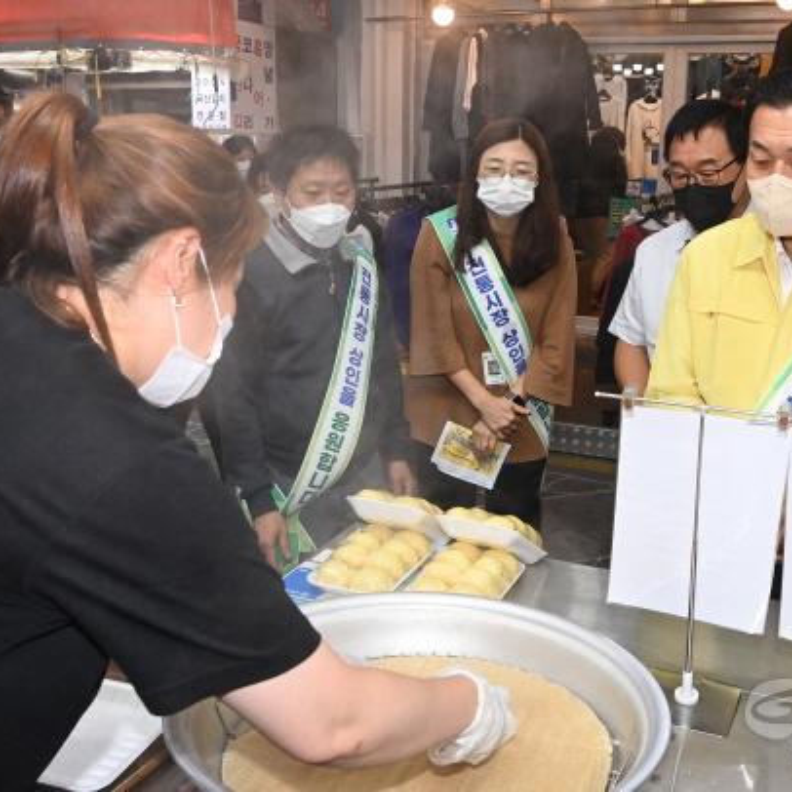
[INFO] the eyeglasses near x=697, y=176 vs the white glove closest: white glove
[INFO] the white plastic tray near x=356, y=592 z distance from camera (metres): 1.98
[INFO] the plastic tray of buns near x=373, y=560 range from camera (metres): 2.05
[INFO] camera-to-spot at pixel x=726, y=642 distance (metres): 1.92
[INFO] the spot at pixel x=178, y=176 camera depth (metres): 1.48
